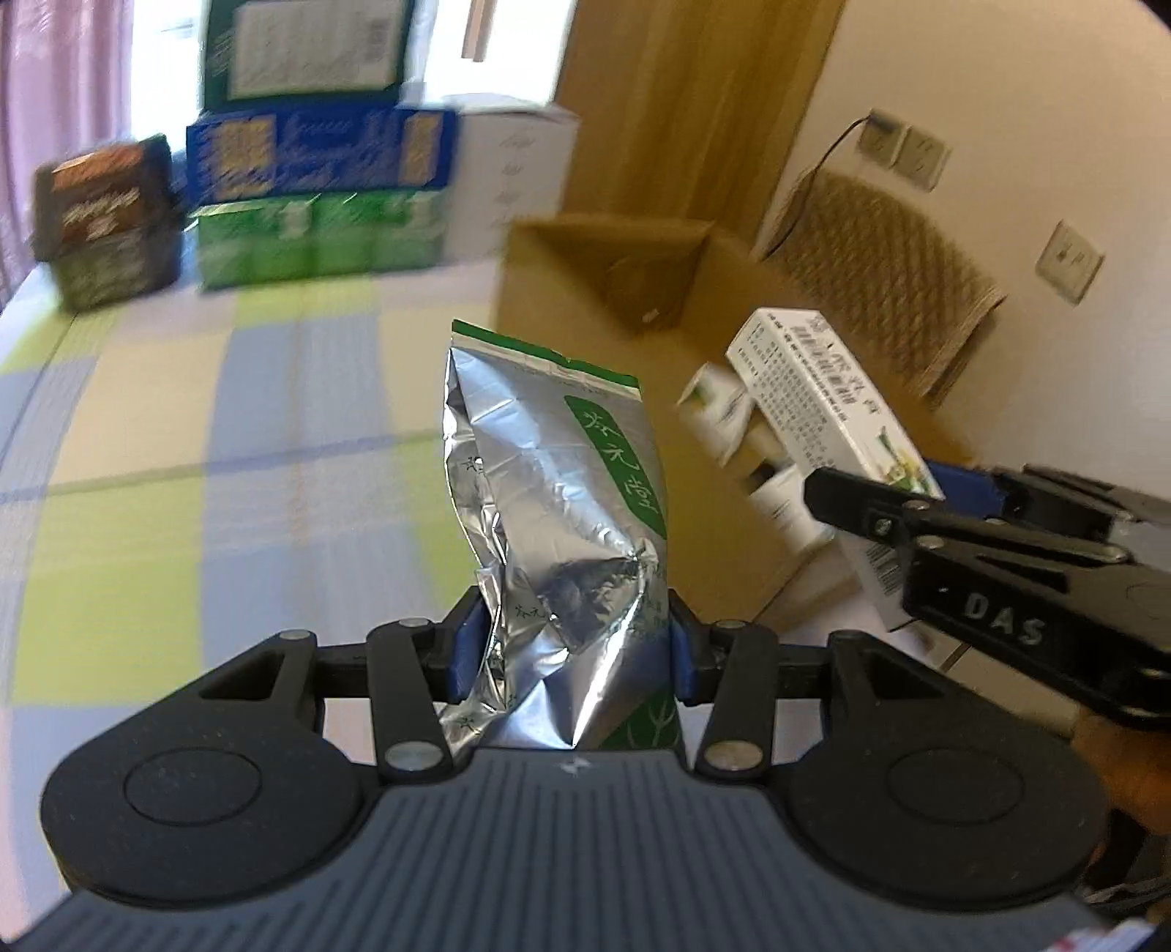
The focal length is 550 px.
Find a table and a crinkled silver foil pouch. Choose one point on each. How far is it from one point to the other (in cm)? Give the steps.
Table: at (220, 440), depth ≈ 34.2 cm
Crinkled silver foil pouch: at (564, 483), depth ≈ 13.9 cm
Offset in the image plane ≈ 26.1 cm
Depth offset = 34.2 - 13.9 = 20.3 cm
Total distance = sqrt(offset in the image plane^2 + depth offset^2) = sqrt(26.1^2 + 20.3^2) = 33.1 cm
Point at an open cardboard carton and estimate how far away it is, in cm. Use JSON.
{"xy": [623, 263], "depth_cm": 46.7}
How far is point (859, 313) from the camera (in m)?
0.762
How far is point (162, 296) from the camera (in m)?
0.439
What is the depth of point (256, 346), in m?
0.420
